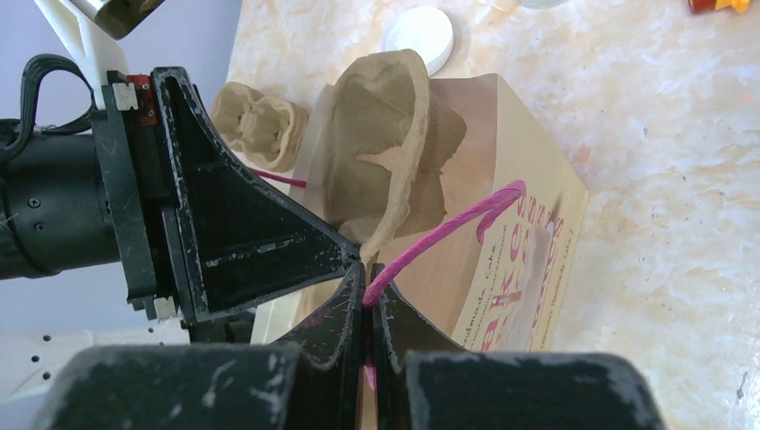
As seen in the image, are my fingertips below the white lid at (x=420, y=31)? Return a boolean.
True
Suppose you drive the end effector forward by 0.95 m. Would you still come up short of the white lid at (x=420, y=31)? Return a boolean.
False
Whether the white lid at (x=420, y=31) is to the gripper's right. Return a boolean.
True
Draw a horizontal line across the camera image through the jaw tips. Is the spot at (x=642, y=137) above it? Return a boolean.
True
